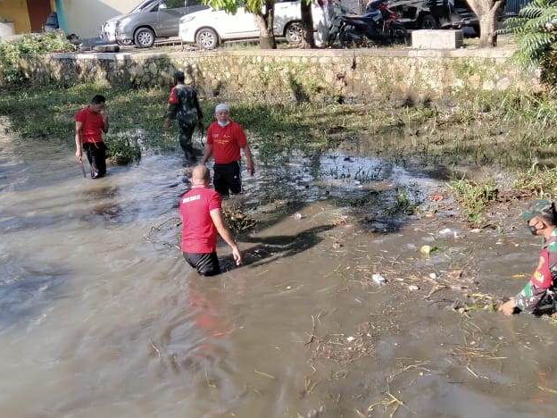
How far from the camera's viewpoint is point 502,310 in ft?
16.8

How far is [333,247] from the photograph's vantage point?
6.84 metres

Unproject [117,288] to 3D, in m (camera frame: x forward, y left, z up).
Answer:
(6.39, 1.56, -0.77)

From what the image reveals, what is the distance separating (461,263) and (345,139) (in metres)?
5.75

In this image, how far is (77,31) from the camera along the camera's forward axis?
96.0ft

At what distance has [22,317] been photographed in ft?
19.4

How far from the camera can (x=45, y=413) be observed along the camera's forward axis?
4484mm

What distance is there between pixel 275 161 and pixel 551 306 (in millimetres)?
5985

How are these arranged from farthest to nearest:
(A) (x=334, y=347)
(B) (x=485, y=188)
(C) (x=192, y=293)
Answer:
(B) (x=485, y=188), (C) (x=192, y=293), (A) (x=334, y=347)

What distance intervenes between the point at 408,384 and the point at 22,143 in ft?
36.0

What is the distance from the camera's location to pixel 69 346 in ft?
17.5

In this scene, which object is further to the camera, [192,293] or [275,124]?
[275,124]

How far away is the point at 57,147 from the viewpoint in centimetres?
1259

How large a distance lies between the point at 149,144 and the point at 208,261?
21.4ft

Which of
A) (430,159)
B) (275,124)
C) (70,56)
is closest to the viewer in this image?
(430,159)

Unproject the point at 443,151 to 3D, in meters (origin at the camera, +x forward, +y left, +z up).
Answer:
(10.29, -2.59, 0.91)

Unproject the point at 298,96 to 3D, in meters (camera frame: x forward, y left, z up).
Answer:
(15.39, -0.47, 2.65)

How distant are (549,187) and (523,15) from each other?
4958 millimetres

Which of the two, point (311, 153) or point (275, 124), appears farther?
point (275, 124)

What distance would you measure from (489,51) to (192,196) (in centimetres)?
848

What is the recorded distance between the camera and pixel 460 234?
6845mm

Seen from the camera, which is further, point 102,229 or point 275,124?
point 275,124

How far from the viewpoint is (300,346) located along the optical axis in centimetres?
503
